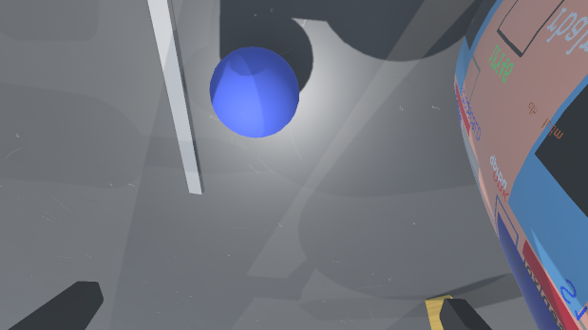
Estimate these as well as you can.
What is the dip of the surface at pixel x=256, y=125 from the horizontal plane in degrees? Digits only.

23

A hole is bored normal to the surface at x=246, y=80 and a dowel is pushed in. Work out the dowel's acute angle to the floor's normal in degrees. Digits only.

38

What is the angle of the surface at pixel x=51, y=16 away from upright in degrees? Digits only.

90

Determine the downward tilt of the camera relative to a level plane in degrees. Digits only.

52

